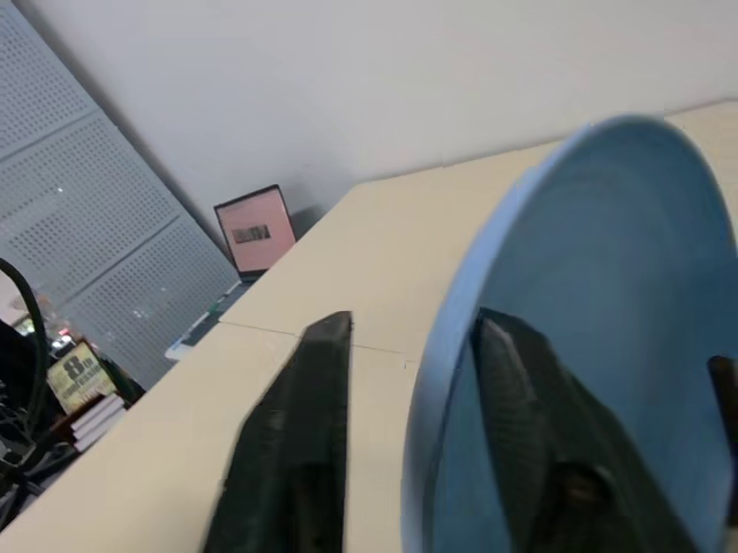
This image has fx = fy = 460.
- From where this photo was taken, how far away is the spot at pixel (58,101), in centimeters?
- I'd say 110.6 cm.
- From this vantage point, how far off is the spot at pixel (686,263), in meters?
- I'd say 0.170 m.
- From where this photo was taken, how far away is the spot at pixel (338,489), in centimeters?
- It's about 6.4 cm away.
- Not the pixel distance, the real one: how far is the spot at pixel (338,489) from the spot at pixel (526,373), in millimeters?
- That's roughly 34 mm.
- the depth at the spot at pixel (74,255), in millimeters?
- Looks like 1125 mm.
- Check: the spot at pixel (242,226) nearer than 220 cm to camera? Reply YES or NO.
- YES
